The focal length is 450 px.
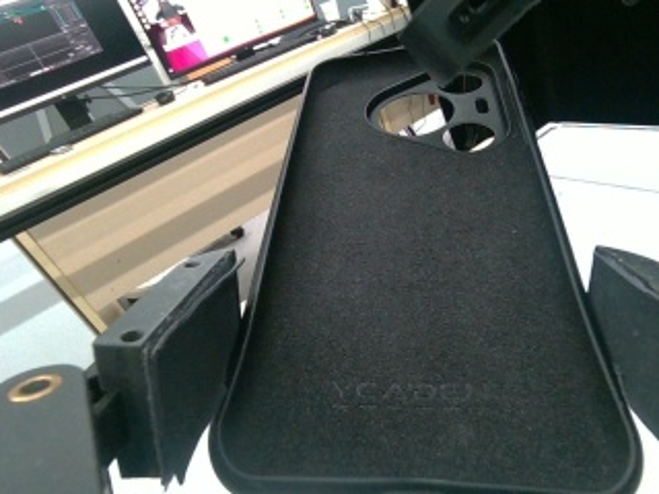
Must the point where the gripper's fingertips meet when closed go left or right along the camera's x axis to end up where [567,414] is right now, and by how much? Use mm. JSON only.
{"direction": "right", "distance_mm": 20}

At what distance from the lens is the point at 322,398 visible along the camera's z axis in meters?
0.081

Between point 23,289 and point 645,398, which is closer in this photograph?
point 645,398

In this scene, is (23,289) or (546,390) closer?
(546,390)

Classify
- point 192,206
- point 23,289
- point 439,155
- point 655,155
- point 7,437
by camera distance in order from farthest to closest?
point 192,206, point 23,289, point 655,155, point 439,155, point 7,437

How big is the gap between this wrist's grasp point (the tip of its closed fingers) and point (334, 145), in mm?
51

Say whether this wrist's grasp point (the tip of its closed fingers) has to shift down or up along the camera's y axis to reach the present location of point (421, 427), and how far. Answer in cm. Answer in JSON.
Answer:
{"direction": "down", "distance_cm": 2.4}

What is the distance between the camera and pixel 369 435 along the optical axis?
0.249 ft

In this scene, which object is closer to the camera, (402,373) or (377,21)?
(402,373)

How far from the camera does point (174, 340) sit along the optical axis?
6.8 cm

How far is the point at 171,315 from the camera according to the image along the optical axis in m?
0.070

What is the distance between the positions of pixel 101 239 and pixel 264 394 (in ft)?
4.585

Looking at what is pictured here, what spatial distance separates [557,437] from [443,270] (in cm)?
3.7

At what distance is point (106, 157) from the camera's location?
123.0cm

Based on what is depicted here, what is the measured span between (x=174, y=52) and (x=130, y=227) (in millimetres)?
690

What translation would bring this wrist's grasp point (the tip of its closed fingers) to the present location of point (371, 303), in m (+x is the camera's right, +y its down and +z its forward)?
(-0.011, 0.005, -0.020)

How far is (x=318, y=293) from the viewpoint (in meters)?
0.095

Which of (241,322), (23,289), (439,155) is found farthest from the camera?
(23,289)

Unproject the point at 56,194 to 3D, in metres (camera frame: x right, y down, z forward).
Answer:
(-0.564, -0.110, 0.970)

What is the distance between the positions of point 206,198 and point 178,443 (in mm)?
1436

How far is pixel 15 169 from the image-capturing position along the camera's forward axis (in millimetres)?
1313

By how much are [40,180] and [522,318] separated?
1340mm

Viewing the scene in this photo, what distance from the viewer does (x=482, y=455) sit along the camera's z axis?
71 millimetres

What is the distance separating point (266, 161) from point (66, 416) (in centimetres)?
150.0

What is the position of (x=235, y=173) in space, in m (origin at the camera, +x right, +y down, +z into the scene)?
(-0.299, -0.237, 1.471)

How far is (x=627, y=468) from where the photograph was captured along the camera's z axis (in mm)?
66

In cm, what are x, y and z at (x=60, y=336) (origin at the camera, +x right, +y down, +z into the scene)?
(-75.6, 25.3, 132.0)
